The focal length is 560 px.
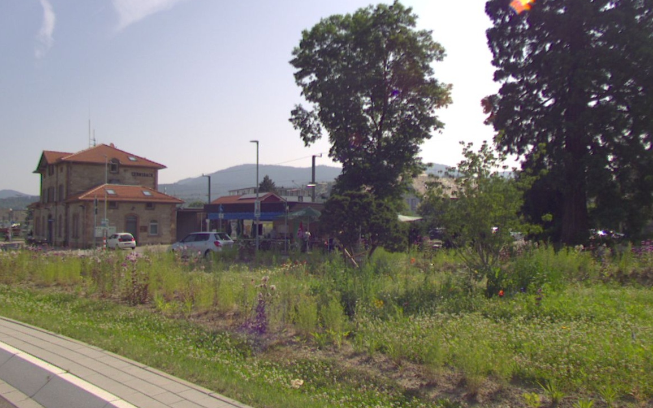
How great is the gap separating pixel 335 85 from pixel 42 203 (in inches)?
1778

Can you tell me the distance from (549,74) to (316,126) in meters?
15.9

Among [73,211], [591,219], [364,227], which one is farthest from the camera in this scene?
[73,211]

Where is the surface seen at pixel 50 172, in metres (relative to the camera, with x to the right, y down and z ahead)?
(-31.19, -3.47, 62.02)

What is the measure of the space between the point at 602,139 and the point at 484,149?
1087 inches

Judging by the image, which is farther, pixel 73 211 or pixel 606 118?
pixel 73 211

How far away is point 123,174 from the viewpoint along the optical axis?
5960cm

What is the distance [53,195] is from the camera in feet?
195

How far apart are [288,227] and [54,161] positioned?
3269cm

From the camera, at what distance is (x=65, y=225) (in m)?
55.8

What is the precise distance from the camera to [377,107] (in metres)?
36.7

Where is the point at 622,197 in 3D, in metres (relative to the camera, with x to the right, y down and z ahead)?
(18.11, -0.40, 35.65)

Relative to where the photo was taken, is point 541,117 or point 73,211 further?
point 73,211

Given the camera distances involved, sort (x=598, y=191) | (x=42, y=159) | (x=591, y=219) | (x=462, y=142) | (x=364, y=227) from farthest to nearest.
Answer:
(x=42, y=159) > (x=591, y=219) > (x=598, y=191) > (x=364, y=227) > (x=462, y=142)

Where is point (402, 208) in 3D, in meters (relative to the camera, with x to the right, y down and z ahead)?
(6.05, 0.31, 45.45)

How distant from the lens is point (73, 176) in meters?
56.4

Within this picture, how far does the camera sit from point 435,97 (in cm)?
3784

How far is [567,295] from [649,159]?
29.3 metres

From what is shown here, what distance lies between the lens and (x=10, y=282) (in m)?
13.1

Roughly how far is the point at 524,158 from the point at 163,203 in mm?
34030

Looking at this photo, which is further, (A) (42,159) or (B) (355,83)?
(A) (42,159)

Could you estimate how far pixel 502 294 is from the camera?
363 inches

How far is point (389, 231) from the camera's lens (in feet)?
48.4
